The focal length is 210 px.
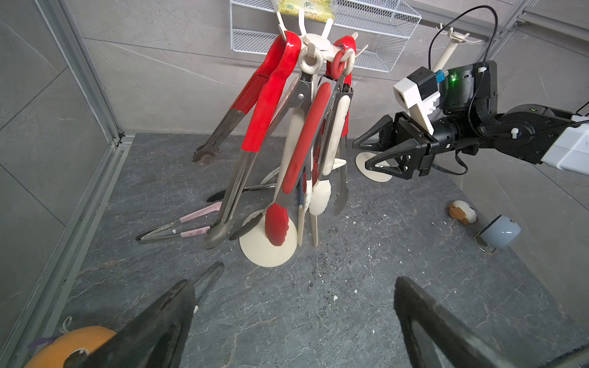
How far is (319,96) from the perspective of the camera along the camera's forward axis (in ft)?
0.752

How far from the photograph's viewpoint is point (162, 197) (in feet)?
1.660

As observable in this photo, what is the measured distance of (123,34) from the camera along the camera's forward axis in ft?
1.613

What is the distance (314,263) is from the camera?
1.565ft

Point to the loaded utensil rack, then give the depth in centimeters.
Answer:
(265,258), 45.8 centimeters

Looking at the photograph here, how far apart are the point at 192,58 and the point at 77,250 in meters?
0.488

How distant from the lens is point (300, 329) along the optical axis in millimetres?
390

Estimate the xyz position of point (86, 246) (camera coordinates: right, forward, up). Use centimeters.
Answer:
(-41.1, 40.7, -13.2)

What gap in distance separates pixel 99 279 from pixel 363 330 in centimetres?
50.8

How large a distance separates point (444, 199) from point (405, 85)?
0.587 meters

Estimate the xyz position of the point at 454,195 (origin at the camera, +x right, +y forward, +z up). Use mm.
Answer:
(576, 735, -66)

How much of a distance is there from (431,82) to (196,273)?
514mm

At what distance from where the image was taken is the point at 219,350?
0.347 meters

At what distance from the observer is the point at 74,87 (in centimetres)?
49.6

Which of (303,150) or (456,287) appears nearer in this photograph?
(303,150)

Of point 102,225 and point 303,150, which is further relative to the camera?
point 102,225

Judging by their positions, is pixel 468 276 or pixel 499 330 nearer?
pixel 499 330

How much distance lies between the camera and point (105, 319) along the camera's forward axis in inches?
13.54
